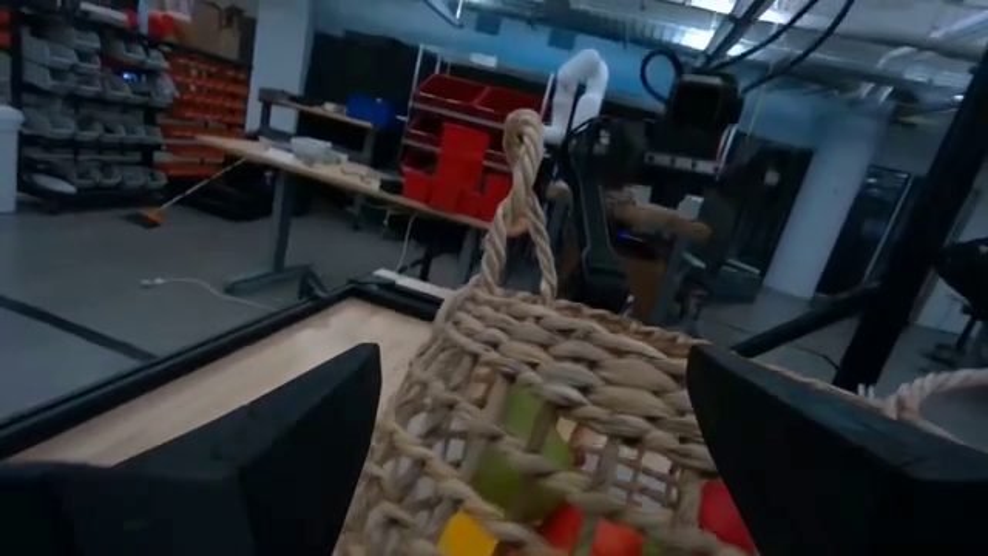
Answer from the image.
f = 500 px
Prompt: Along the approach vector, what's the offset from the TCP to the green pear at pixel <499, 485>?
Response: 3.2 centimeters

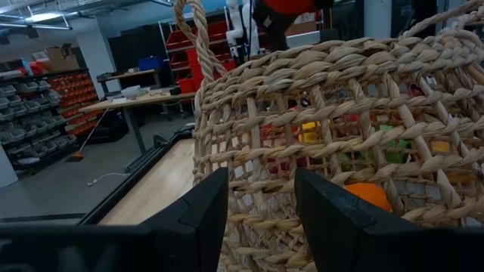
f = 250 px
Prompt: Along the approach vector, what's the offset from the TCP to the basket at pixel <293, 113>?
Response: 5.2 centimeters

